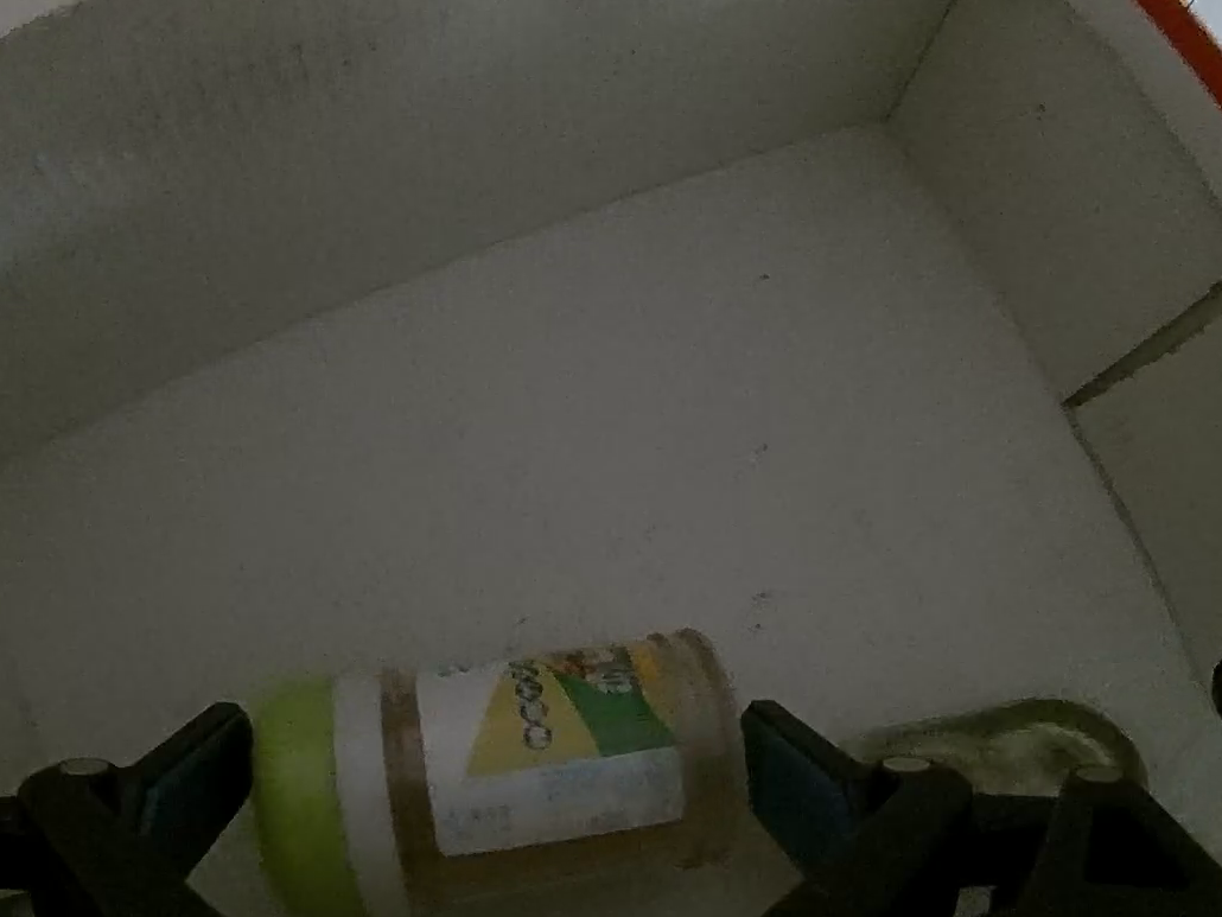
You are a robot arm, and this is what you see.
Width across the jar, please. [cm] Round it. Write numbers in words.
Four centimetres.

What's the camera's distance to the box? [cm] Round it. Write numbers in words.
Fourteen centimetres.

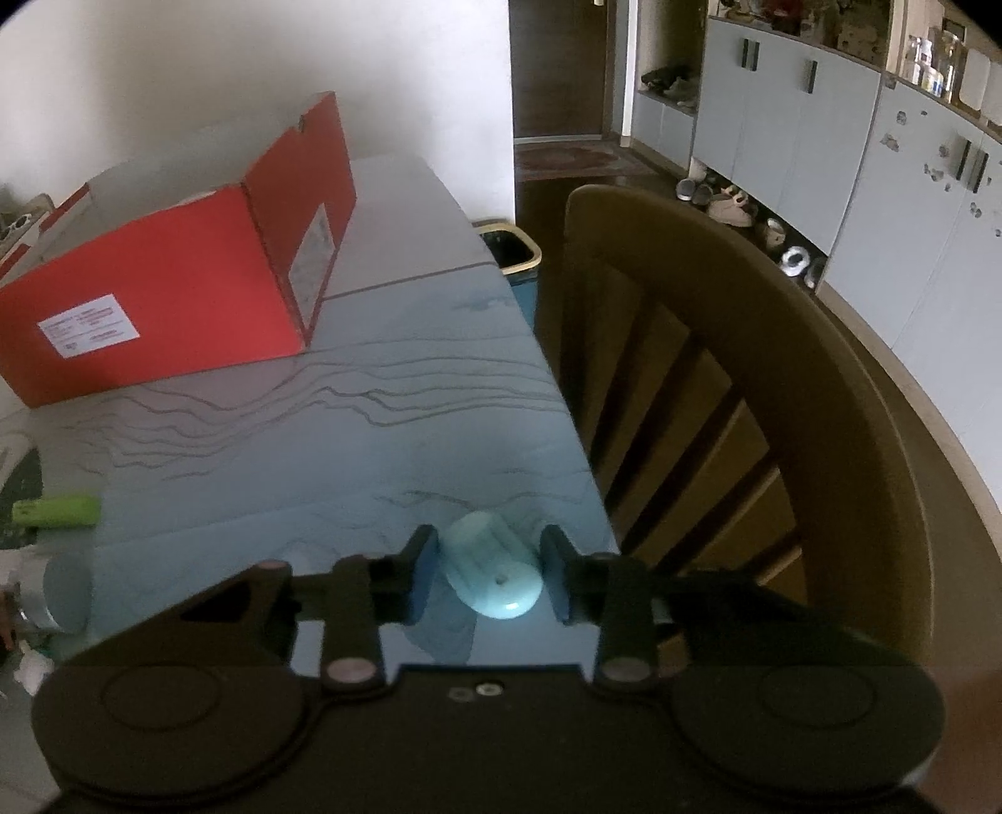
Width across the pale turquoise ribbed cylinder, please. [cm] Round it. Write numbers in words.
Four centimetres.

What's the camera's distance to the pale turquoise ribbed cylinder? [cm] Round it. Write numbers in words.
Thirteen centimetres.

